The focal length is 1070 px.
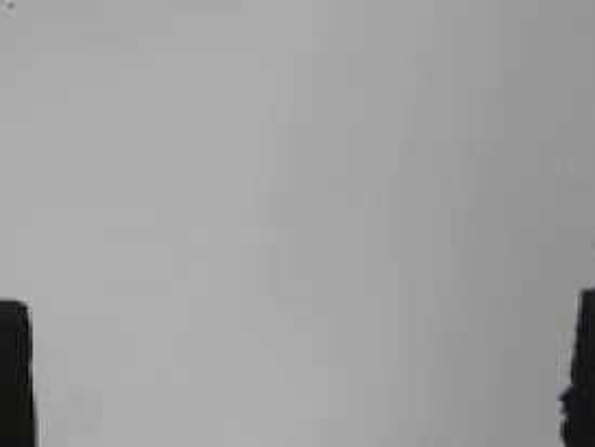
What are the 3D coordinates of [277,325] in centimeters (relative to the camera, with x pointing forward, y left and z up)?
(40.4, 0.7, -3.8)

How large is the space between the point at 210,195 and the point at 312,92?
55 millimetres

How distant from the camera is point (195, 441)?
402 millimetres

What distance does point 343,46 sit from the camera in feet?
1.334

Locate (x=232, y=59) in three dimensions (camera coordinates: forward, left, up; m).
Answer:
(0.406, 0.025, 0.063)

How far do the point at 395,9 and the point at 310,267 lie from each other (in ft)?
0.341

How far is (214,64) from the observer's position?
1.334 feet

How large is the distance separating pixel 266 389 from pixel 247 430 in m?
0.017

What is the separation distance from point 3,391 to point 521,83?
0.325m

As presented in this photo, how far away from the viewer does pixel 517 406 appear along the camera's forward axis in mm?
403

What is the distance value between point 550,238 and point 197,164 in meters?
0.137

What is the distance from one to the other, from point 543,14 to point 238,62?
0.391ft

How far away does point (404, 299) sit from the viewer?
404 millimetres

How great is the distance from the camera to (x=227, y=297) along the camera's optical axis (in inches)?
15.91

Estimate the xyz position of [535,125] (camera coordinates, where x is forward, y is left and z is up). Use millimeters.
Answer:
(406, -91, 38)

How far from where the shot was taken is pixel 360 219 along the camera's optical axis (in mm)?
405

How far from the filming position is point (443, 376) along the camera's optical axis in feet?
1.322

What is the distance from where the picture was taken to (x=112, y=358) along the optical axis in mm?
403
